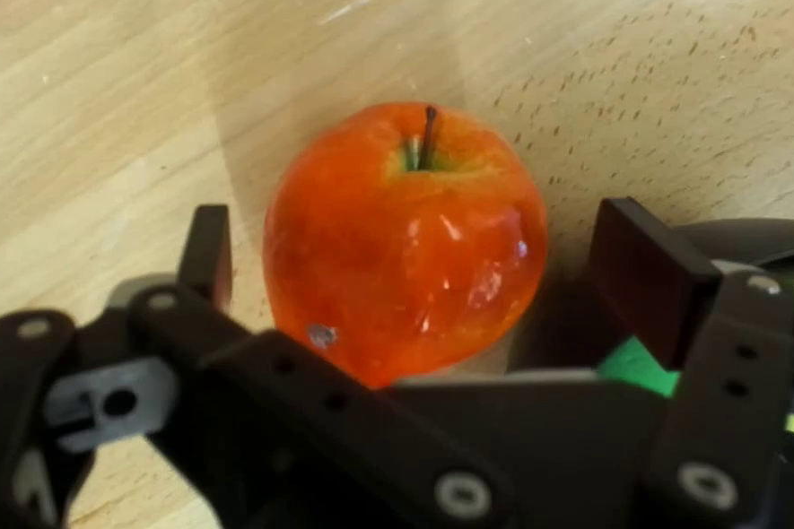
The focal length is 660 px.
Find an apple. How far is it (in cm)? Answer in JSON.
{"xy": [404, 236], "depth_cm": 14.5}
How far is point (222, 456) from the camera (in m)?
0.10
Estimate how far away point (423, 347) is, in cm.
14.7
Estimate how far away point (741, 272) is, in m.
0.12
